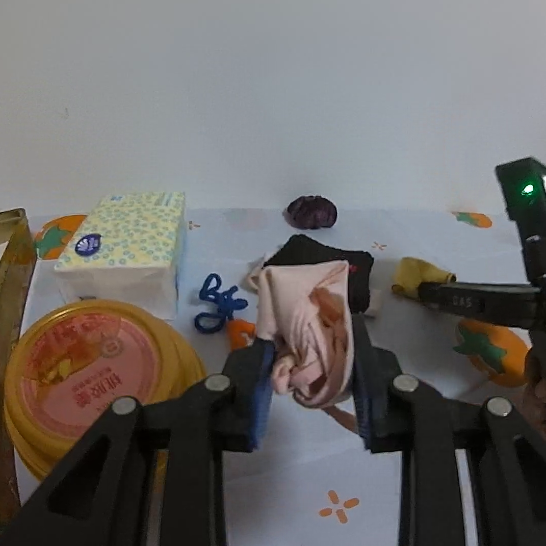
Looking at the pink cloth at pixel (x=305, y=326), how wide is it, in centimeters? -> 3.0 centimeters wide.
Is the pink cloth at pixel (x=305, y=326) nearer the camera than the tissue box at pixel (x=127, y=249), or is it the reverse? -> It looks like the pink cloth is nearer.
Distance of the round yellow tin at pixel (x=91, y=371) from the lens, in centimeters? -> Roughly 10.8 centimeters.
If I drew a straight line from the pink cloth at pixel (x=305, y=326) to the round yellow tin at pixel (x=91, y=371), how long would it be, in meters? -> Just about 0.105 meters.
